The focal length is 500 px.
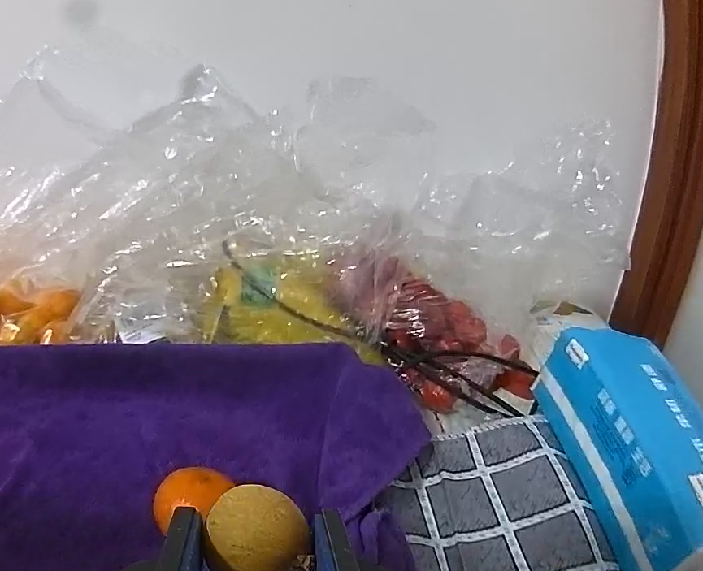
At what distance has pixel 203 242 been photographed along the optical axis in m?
0.341

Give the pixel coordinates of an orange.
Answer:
[188, 494]

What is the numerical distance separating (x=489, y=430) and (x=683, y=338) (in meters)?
0.340

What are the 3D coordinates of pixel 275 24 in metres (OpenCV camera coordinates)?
(-0.050, -0.217, 0.369)

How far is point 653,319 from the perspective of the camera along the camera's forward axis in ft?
1.624

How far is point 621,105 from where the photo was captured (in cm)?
43.7

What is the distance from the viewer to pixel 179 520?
0.096 m

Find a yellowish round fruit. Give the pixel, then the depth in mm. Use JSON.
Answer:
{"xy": [257, 538], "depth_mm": 97}

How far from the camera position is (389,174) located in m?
0.374

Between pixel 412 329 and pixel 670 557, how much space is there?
21.7 cm

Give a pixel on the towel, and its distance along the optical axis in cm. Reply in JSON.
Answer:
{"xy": [86, 427], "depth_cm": 26.6}

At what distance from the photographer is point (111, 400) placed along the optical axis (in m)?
0.286

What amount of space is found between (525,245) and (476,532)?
0.774ft

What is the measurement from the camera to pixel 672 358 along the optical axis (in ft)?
1.576

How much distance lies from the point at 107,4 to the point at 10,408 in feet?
1.078

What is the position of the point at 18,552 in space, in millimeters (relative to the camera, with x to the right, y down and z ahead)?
(-162, 126, 180)

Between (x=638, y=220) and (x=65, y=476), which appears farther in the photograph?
(x=638, y=220)

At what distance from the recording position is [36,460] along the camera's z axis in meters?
0.236

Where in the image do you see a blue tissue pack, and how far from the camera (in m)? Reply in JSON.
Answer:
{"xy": [647, 461], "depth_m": 0.207}

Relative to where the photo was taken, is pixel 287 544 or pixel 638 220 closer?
pixel 287 544

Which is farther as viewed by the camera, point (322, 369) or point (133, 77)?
point (133, 77)
